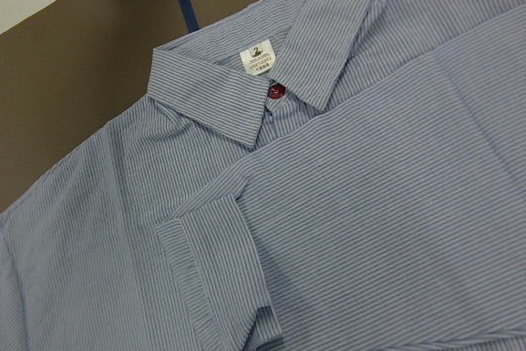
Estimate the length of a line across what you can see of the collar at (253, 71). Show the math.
Real span ≈ 15.8 cm
Opposite edges: (177, 111), (365, 15)
Apparent span = √((365 − 177)² + (111 − 15)²) = 211 px
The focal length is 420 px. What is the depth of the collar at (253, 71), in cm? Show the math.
Distance = focal length × real span ÷ apparent span = 420 × 15.8 ÷ 211 = 31.5 cm
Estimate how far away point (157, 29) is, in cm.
37.7
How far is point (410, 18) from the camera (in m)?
0.301
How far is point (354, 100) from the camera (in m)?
0.297
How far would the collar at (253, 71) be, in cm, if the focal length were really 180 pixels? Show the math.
Distance = focal length × real span ÷ apparent span = 180 × 15.8 ÷ 211 = 13.5 cm
